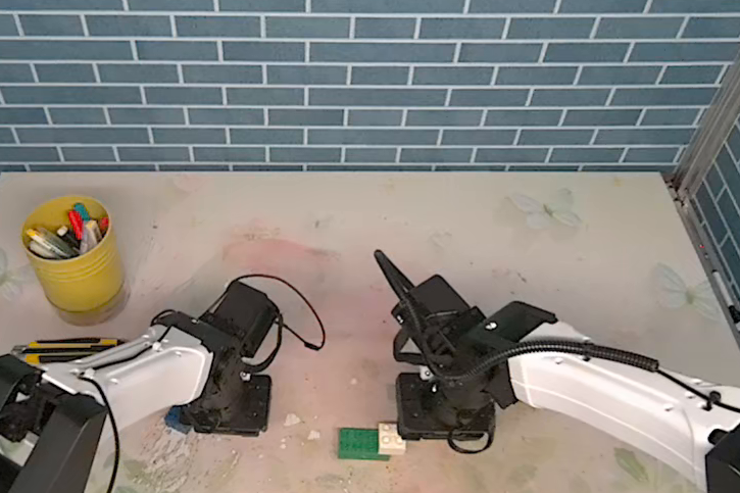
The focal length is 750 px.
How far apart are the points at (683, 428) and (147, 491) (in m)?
0.618
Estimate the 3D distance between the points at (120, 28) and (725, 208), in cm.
95.9
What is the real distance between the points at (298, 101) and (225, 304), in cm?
46.5
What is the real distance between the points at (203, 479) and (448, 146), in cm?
65.0
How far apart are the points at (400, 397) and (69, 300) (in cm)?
48.6
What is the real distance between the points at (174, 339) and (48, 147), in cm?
67.9
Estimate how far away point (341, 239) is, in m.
1.174
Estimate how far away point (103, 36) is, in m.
1.061
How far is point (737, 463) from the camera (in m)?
0.462
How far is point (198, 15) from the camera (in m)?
1.038
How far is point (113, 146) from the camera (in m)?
1.229
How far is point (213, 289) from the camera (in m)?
1.094
